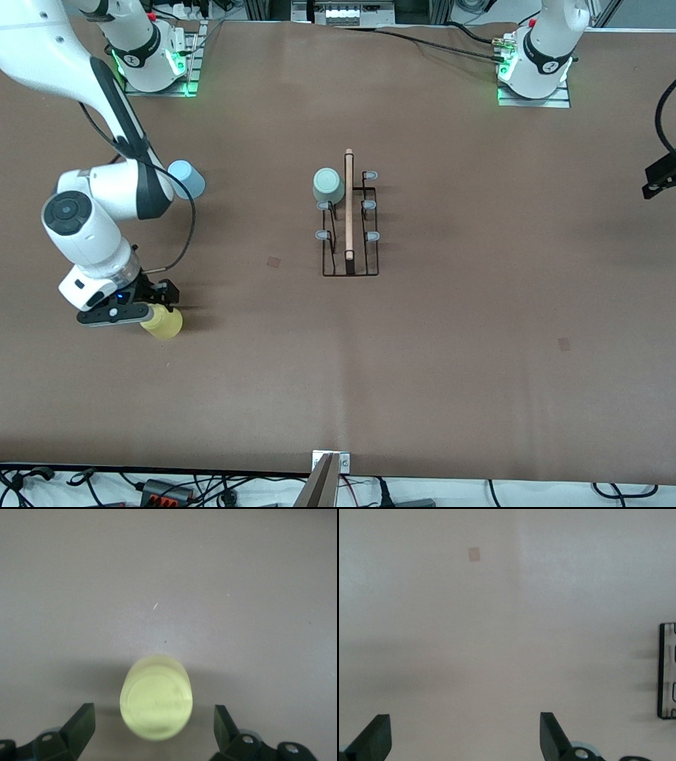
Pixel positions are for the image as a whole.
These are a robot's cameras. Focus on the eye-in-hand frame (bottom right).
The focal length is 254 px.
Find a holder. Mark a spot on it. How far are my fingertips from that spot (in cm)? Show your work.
Where the fingertips would meet: at (466, 717), depth: about 16.4 cm
Holder: at (673, 672), depth: about 57.1 cm
Ahead = object depth - fingertip depth = 57.1 - 16.4 = 40.7 cm
Right of the fingertips: about 44.5 cm
Down from the fingertips: about 5.1 cm
Distance = sqrt(ahead^2 + right^2 + down^2) = sqrt(40.7^2 + 44.5^2 + 5.1^2) = 60.5 cm
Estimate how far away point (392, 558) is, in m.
0.53
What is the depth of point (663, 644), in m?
0.56
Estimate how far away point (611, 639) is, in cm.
56.1
